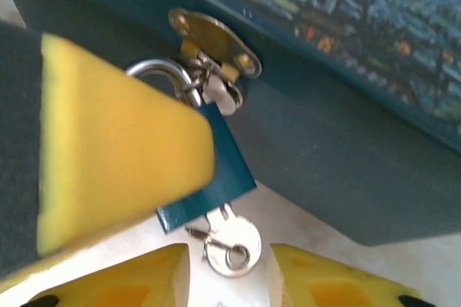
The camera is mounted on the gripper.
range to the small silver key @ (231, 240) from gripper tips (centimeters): 1
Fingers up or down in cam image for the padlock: up
